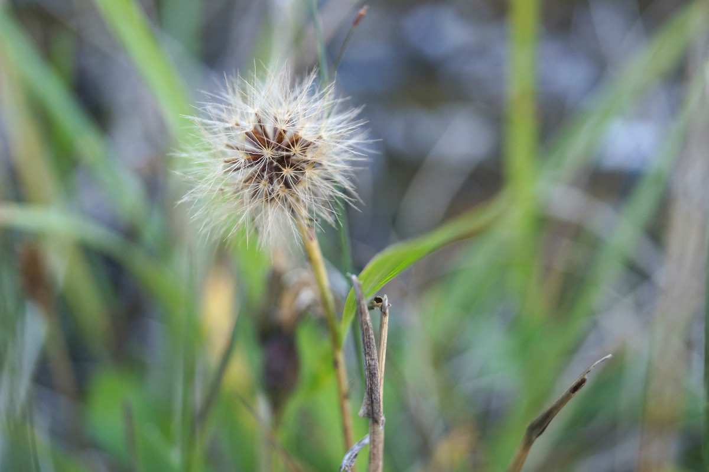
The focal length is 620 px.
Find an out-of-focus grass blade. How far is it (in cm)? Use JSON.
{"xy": [422, 248], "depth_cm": 11.0}
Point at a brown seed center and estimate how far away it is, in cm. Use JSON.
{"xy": [270, 160], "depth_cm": 11.6}
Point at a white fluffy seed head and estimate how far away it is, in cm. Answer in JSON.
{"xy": [273, 157], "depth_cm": 11.5}
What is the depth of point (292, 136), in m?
0.12
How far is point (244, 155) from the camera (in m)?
0.12
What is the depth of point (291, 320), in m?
0.15
